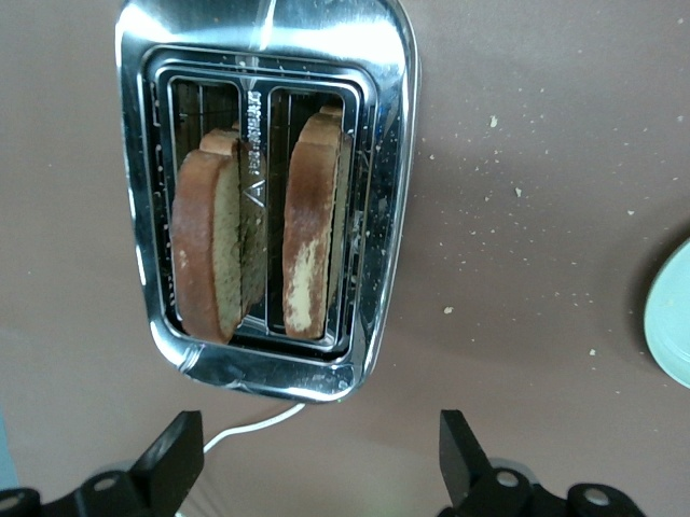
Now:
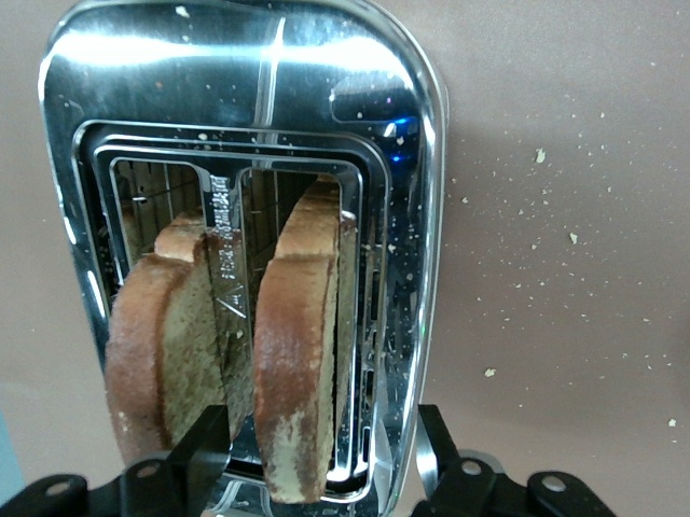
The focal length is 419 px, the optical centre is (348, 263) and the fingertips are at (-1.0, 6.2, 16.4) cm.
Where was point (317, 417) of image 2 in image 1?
[326, 247]
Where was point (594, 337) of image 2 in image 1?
[533, 278]
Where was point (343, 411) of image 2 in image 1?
[335, 281]
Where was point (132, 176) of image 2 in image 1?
[177, 98]
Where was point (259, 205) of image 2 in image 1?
[278, 122]
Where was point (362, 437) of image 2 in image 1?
[347, 312]
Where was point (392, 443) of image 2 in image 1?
[370, 313]
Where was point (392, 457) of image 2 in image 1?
[370, 326]
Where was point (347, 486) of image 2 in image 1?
[333, 354]
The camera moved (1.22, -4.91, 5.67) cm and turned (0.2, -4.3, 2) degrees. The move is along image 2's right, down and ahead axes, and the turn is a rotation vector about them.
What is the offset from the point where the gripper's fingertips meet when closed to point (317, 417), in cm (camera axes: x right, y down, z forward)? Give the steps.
Same point in image 1: (326, 247)
Lens distortion: small
Corrected for the turn = (326, 247) rotated by (-0.2, 4.3, -2) degrees = (357, 249)
Shift in y = 249 − 417 = -168 px
Pixels from centre = 249 − 263 = -14 px
Depth = (focal length × move down − pixels from centre × move ahead) ÷ shift = (419 × (-4.91) − (-14) × 5.67) ÷ (-168) = (-2057.29 − (-79.38)) ÷ (-168) = -1977.91 ÷ (-168) = 11.8 cm
Right of the camera = (x − centre x) × depth ÷ focal length = (317 − 348) × 11.8 ÷ 419 = -0.9 cm
Down from the camera = (y − centre y) × depth ÷ focal length = (417 − 263) × 11.8 ÷ 419 = 4.3 cm
From the fingertips = (right, down, depth) − fingertips = (-0.9, 4.3, 11.8) − (-1.0, 6.2, 16.4) = (0.1, -1.9, -4.6) cm
If I closed now, would that point be between the fingertips? no
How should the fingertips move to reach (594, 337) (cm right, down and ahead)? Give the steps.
Same point in image 1: (533, 278)
Lens distortion: small
Corrected for the turn = (533, 278) rotated by (-0.2, 4.3, -2) degrees = (572, 273)
Shift in y = 273 − 337 = -64 px
Pixels from centre = 273 − 263 = 10 px
Depth = (focal length × move down − pixels from centre × move ahead) ÷ shift = (419 × (-4.91) − 10 × 5.67) ÷ (-64) = (-2057.29 − 56.7) ÷ (-64) = -2113.99 ÷ (-64) = 33.0 cm
Right of the camera ≈ 19.5 cm
Down from the camera ≈ 5.9 cm
From the fingertips = (right, down, depth) − fingertips = (19.5, 5.9, 33.0) − (-1.0, 6.2, 16.4) = (20.5, -0.3, 16.6) cm
If I closed now, would that point be between the fingertips? no
